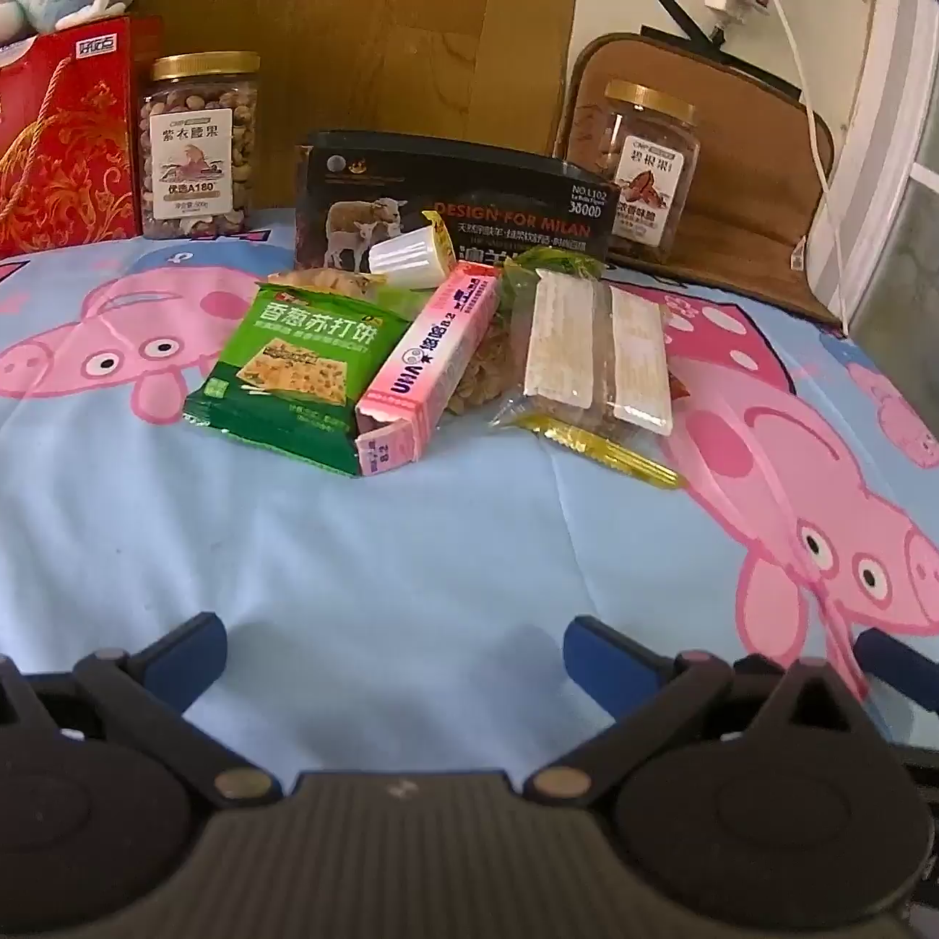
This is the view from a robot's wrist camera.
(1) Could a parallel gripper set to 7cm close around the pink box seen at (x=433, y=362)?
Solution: yes
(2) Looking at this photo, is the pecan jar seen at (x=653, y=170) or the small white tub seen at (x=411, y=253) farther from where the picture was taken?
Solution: the pecan jar
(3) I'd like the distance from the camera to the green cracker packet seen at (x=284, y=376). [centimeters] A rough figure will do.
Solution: 19cm
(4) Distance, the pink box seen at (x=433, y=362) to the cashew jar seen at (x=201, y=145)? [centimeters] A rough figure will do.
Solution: 28cm
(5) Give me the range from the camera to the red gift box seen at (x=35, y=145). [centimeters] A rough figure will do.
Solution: 28cm
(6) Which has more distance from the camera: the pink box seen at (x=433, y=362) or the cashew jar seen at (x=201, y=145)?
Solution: the cashew jar
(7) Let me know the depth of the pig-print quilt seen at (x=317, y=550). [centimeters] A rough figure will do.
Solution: 17cm
